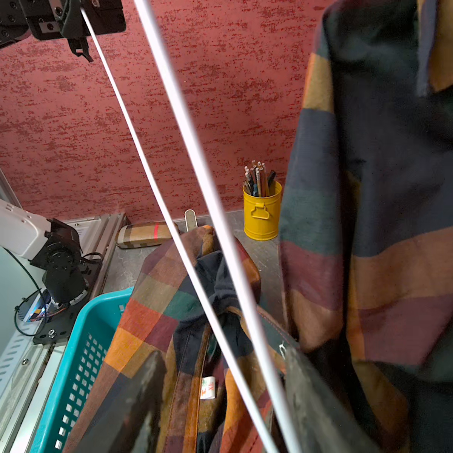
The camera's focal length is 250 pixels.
### If the camera pans right, does the cloth near x=433, y=225 leave the frame earlier or later than whatever is at the centre right now?
A: later
B: earlier
A: later

### If this image were displayed normally, would the part of the teal basket near x=99, y=318 show up on the right or left half?
A: right
B: left
B: left

